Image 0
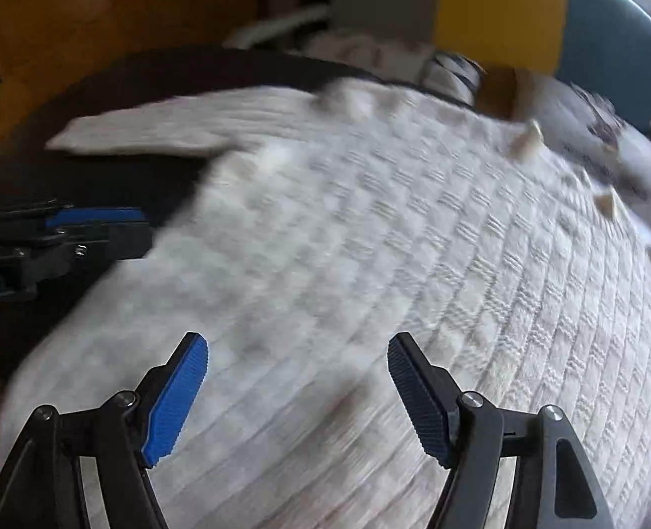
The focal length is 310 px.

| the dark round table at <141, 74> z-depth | 17.2 inches. |
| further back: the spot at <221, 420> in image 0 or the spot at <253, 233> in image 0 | The spot at <253, 233> in image 0. |
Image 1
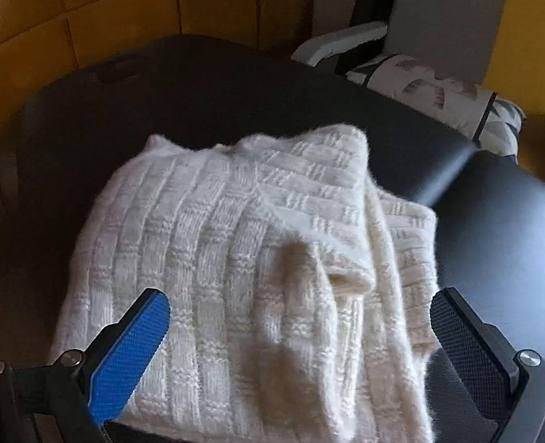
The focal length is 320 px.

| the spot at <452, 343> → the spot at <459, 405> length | 6.0 inches. |
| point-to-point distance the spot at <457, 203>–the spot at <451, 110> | 19.1 inches. |
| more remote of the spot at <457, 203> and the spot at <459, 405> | The spot at <457, 203>. |
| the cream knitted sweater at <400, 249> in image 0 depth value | 6.8 inches. |
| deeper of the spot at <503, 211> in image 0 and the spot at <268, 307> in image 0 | The spot at <503, 211> in image 0. |
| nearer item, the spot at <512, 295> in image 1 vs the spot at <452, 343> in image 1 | The spot at <452, 343> in image 1. |
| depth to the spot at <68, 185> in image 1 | 14.3 inches. |
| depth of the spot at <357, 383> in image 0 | 5.2 inches. |
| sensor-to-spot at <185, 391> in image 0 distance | 3.5 inches. |
